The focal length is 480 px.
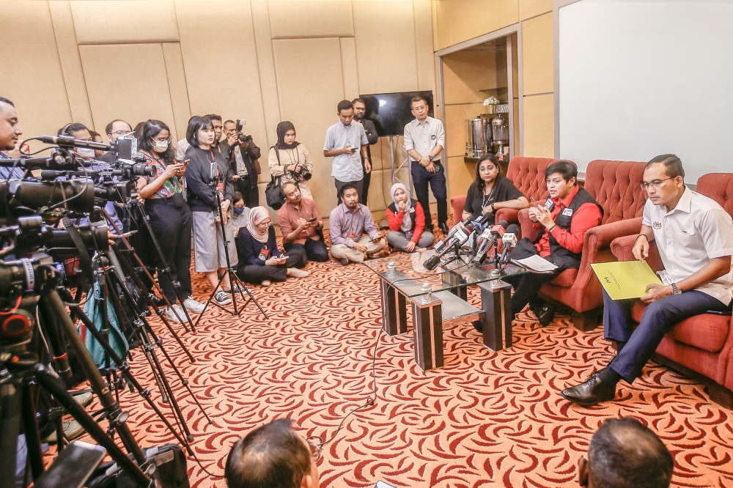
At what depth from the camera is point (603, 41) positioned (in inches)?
143

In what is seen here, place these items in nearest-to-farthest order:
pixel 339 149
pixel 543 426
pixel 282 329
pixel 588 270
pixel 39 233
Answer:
pixel 39 233 → pixel 543 426 → pixel 588 270 → pixel 282 329 → pixel 339 149

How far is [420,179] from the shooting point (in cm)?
544

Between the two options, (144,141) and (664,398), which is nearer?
(664,398)

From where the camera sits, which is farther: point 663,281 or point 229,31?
point 229,31

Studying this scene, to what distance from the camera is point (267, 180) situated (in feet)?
19.6

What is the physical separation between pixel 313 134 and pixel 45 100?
2908mm

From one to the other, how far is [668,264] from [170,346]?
293 centimetres

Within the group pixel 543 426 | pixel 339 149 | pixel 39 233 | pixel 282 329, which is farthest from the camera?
pixel 339 149

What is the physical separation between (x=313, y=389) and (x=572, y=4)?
357 cm

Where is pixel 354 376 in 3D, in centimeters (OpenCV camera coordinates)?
(-6, 71, 257)

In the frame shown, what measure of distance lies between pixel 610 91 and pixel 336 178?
296cm

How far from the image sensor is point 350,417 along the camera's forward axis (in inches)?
86.2

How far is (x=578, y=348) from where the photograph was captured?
2664 mm

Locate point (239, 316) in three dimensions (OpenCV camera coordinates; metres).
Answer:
(-0.94, 0.54, 3.55)

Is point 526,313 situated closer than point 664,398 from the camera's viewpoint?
No

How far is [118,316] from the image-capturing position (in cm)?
204

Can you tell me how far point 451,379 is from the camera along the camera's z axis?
96.7 inches

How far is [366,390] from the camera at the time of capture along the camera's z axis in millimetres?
2416

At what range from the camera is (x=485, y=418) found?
2098 mm

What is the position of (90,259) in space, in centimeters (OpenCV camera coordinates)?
(-76, 4, 132)

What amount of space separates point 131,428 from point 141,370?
2.19ft

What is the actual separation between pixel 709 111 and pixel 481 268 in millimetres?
1713
